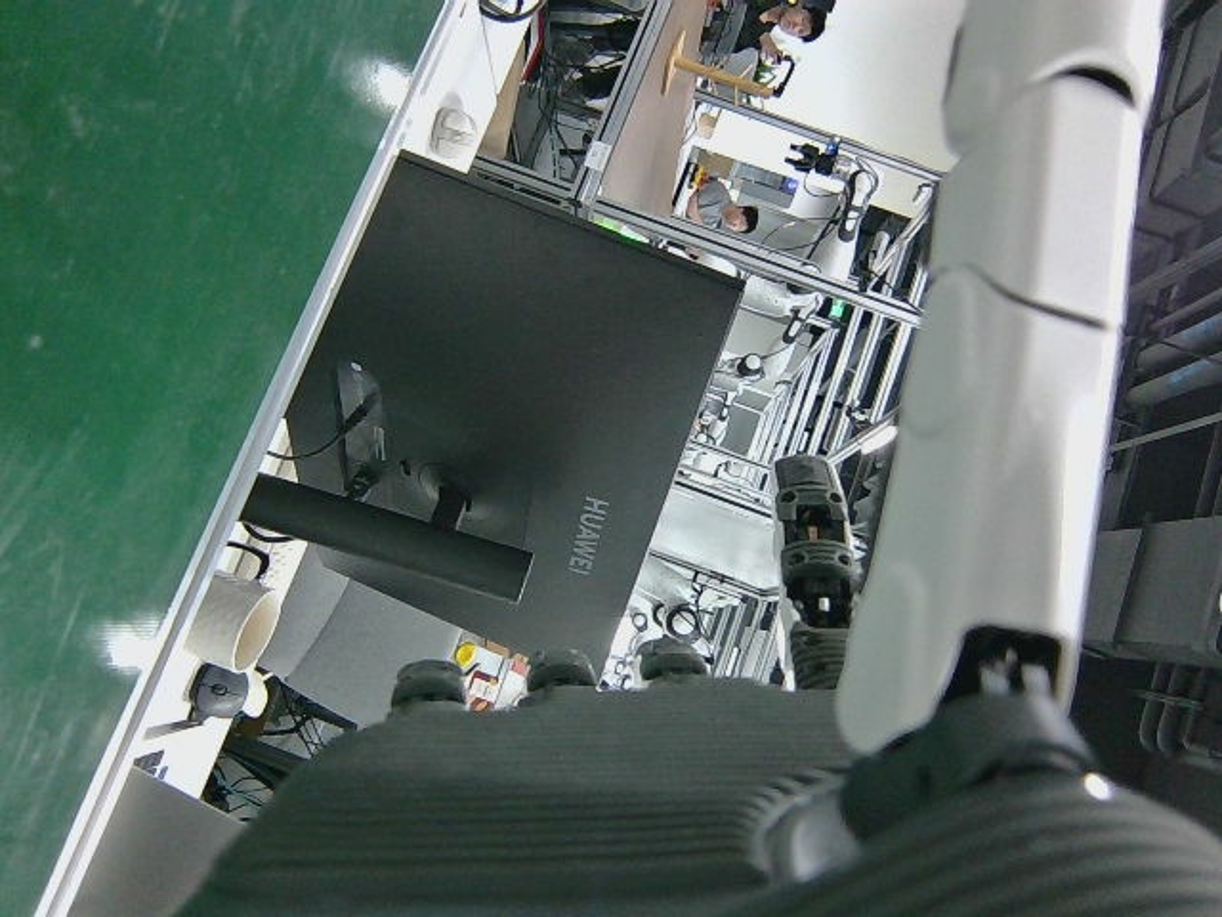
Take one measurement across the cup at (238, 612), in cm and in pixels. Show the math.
Real size ~ 8.1 cm
Endpoints: (216, 664), (252, 582)
Size in the image = sqrt((252 - 216)**2 + (664 - 582)**2) = 90 px
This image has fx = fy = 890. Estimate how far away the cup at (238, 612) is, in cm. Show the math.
Depth = focal length * real size / size in the image = 890 * 8.1 / 90 = 80.1 cm
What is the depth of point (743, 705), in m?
0.10
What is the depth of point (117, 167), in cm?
15.6
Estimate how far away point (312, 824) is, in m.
0.09
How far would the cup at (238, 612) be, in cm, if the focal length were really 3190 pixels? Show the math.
Depth = focal length * real size / size in the image = 3190 * 8.1 / 90 = 287.1 cm
